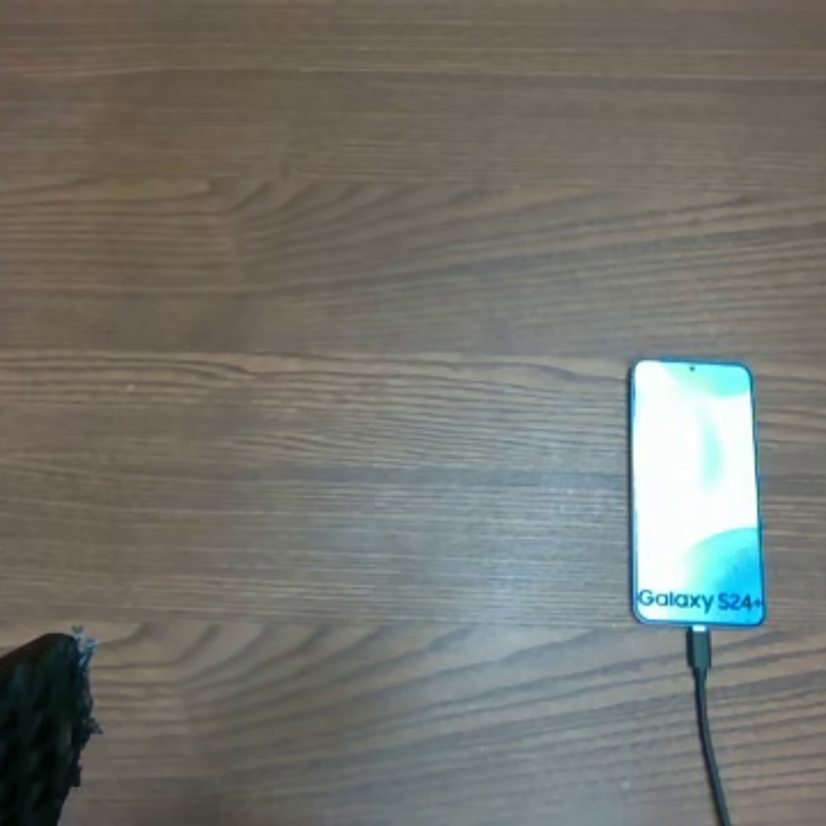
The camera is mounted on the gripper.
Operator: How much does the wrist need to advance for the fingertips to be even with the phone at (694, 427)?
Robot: 33.6 cm
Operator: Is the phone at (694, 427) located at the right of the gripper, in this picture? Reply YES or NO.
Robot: YES
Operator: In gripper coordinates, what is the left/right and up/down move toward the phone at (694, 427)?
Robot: 14.9 cm to the right and 13.6 cm down
